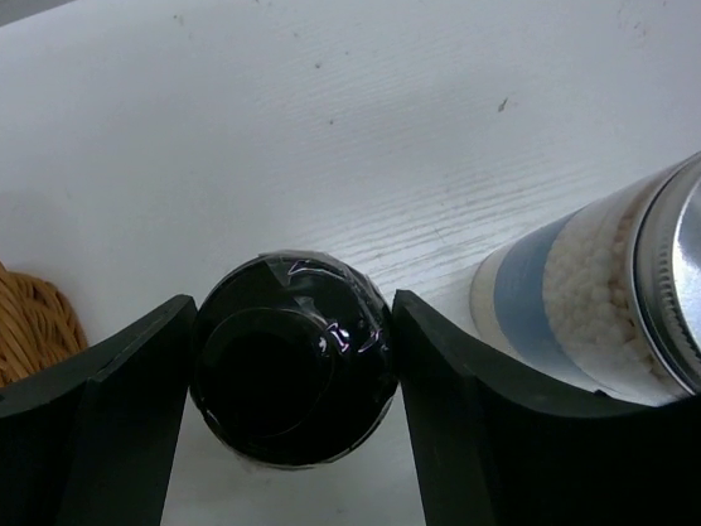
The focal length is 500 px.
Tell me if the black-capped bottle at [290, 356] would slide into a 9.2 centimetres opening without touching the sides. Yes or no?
yes

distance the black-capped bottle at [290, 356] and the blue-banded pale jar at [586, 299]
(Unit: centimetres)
7.3 centimetres

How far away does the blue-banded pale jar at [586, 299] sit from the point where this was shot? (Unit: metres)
0.119 metres

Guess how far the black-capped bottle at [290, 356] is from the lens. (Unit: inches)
4.2 inches

